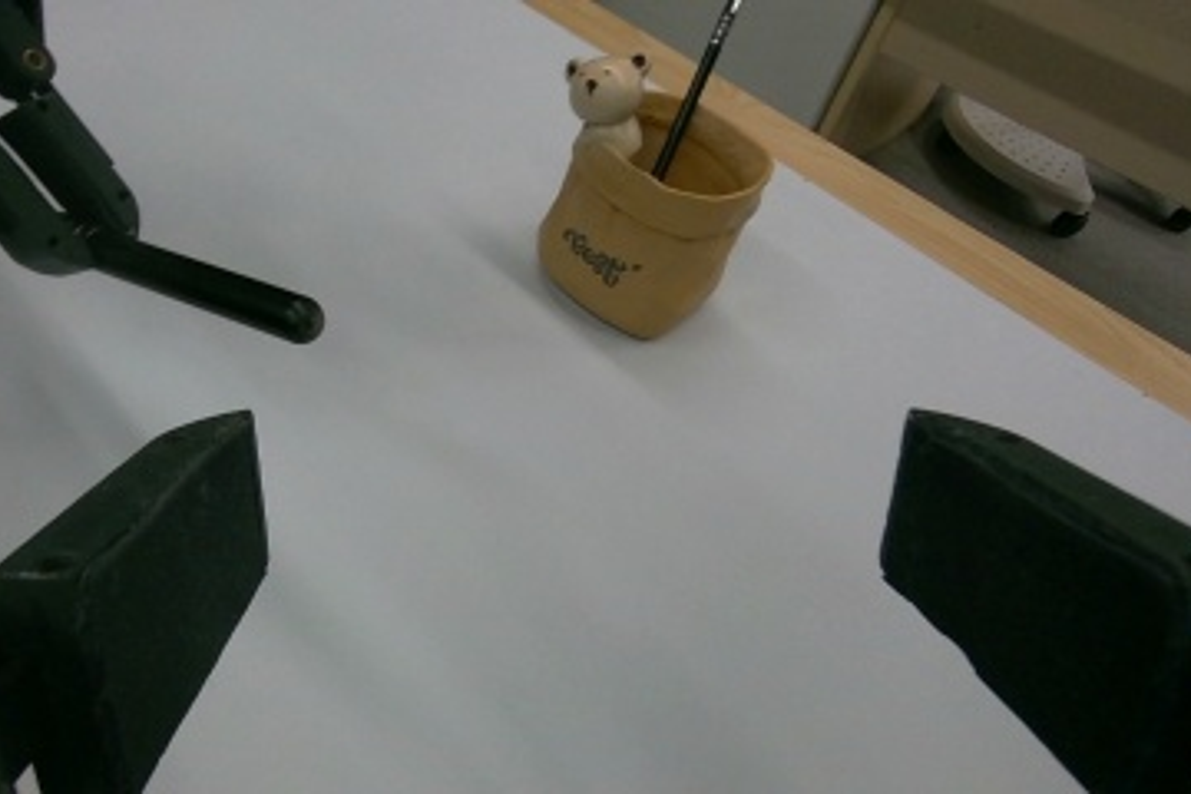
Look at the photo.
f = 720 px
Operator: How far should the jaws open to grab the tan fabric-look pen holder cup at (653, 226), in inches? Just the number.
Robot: 2.9
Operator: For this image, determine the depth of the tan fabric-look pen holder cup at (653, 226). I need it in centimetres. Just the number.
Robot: 27.4
